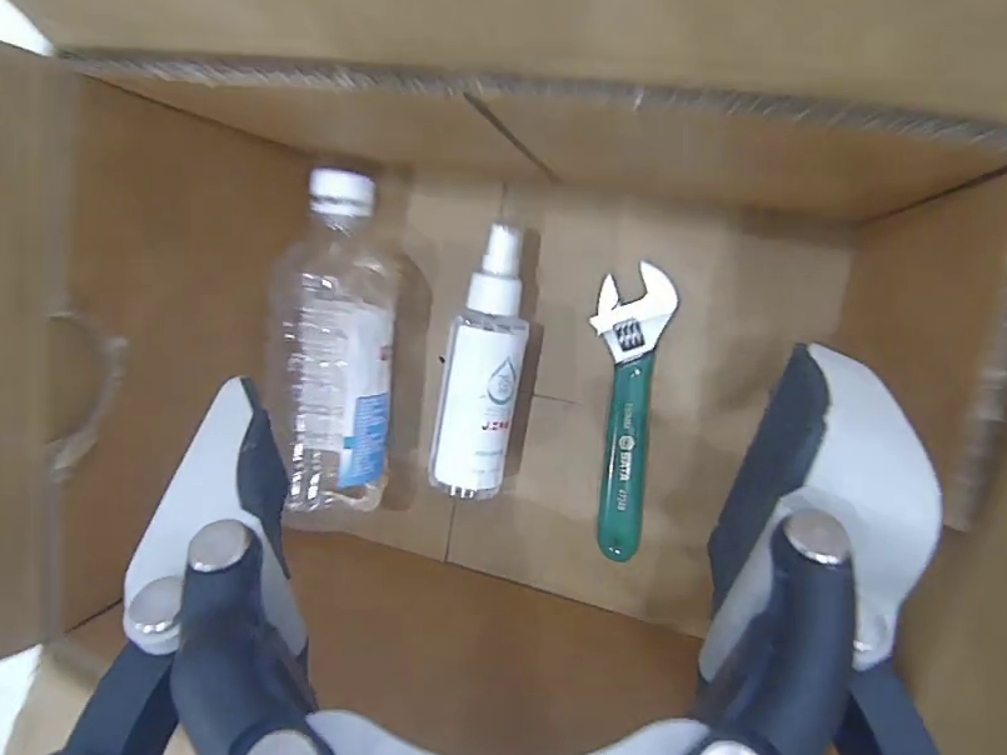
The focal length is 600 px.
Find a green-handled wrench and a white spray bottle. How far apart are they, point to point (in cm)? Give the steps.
Green-handled wrench: at (626, 411), depth ≈ 30.2 cm
White spray bottle: at (487, 371), depth ≈ 29.5 cm
Gap across the image ≈ 7.2 cm
Depth gap = 30.2 - 29.5 = 0.7 cm
Distance = √(gap across the image² + depth gap²) = √(7.2² + 0.7²) = 7.2 cm
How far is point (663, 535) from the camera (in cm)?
31.7
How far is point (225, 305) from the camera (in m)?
0.285
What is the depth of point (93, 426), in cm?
23.6
